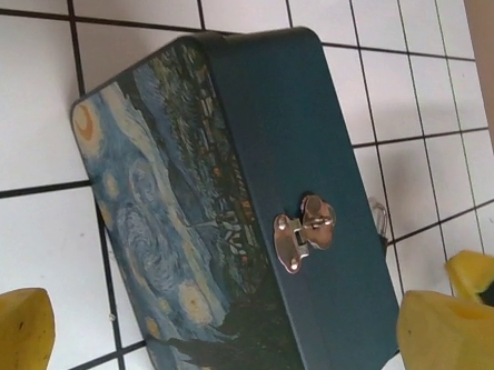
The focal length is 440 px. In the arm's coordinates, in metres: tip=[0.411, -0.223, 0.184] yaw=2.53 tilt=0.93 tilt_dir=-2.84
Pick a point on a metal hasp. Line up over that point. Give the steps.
Metal hasp: pixel (294, 235)
Spot straight below the gripper: (12, 277)
Offset right in the image ≈ 0.067 m
Offset up in the image ≈ 0.019 m
Image right, in the arm's axes = (cos(yaw), sin(yaw)) = (cos(2.53), sin(2.53)) = (-0.819, 0.574)
Image up, in the arm's axes = (-sin(yaw), cos(yaw)) = (-0.574, -0.819)
Move = offset right × image right + offset up × image up = 0.067 × (-0.819, 0.574) + 0.019 × (-0.574, -0.819) = (-0.066, 0.023) m
Target = tip + move = (0.411, -0.223) + (-0.066, 0.023) = (0.345, -0.200) m
Length of the move = √((-0.066)² + 0.023²) = 0.070 m
Lined up before the move (within 0.02 m)? 0.070 ≥ 0.02, so no
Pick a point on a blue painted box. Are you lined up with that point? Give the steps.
Blue painted box: pixel (205, 142)
Spot straight below the gripper: (12, 277)
Offset right in the image ≈ 0.035 m
Offset up in the image ≈ 0.054 m
Image right, in the arm's axes = (cos(yaw), sin(yaw)) = (cos(2.53), sin(2.53)) = (-0.819, 0.574)
Image up, in the arm's axes = (-sin(yaw), cos(yaw)) = (-0.574, -0.819)
Move = offset right × image right + offset up × image up = 0.035 × (-0.819, 0.574) + 0.054 × (-0.574, -0.819) = (-0.060, -0.024) m
Target = tip + move = (0.411, -0.223) + (-0.060, -0.024) = (0.351, -0.247) m
Length of the move = √((-0.060)² + (-0.024)²) = 0.065 m
Lined up (within 0.02 m)? 0.065 ≥ 0.02, so no
